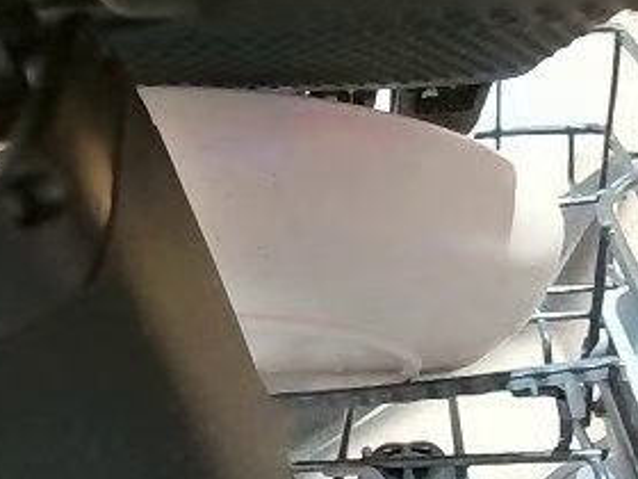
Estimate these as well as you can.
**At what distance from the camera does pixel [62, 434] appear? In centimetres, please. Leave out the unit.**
5.6

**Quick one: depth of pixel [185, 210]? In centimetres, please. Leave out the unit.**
7.1

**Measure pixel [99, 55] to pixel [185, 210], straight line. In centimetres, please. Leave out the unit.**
1.8

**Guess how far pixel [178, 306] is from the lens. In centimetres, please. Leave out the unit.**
6.3

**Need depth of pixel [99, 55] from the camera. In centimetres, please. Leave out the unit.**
5.8

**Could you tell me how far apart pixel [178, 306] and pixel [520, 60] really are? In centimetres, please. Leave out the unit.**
4.4

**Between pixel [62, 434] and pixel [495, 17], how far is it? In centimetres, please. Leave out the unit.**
5.2

